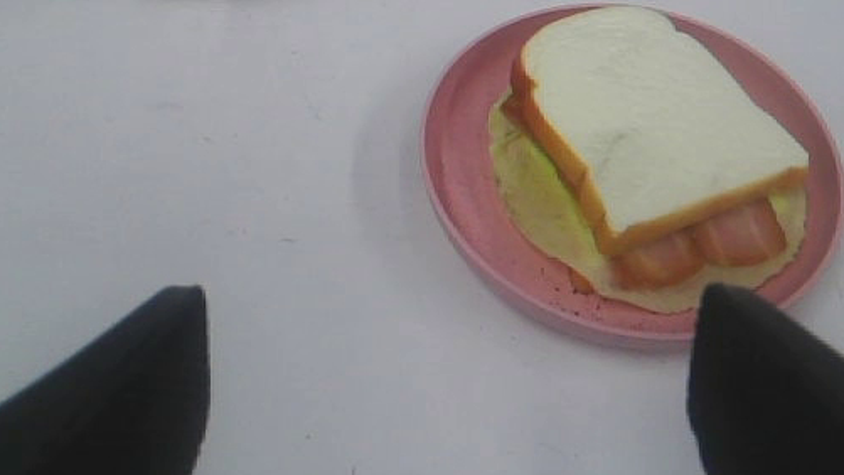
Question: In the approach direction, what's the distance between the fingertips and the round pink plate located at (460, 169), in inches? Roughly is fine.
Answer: The round pink plate located at (460, 169): 12 in.

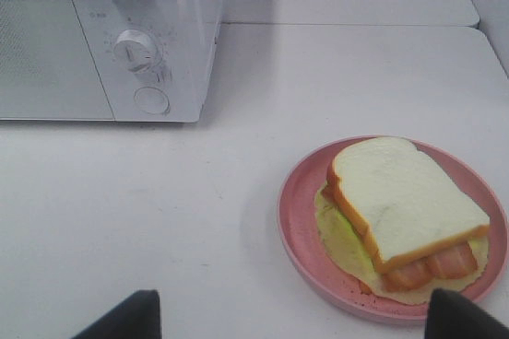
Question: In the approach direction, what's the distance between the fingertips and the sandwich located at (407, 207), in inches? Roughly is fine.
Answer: The sandwich located at (407, 207): 10 in.

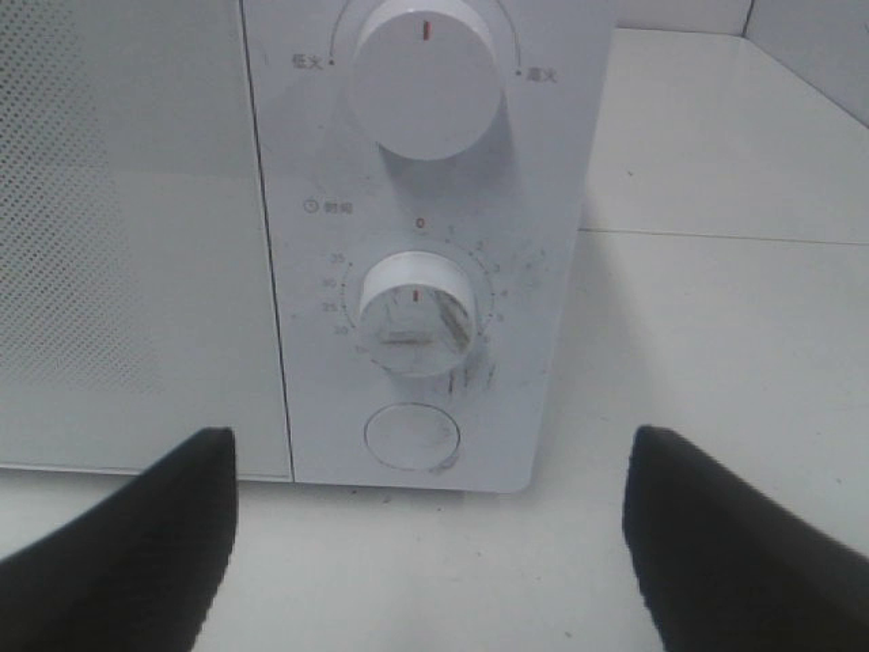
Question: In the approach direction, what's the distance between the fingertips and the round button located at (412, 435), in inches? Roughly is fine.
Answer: The round button located at (412, 435): 5 in.

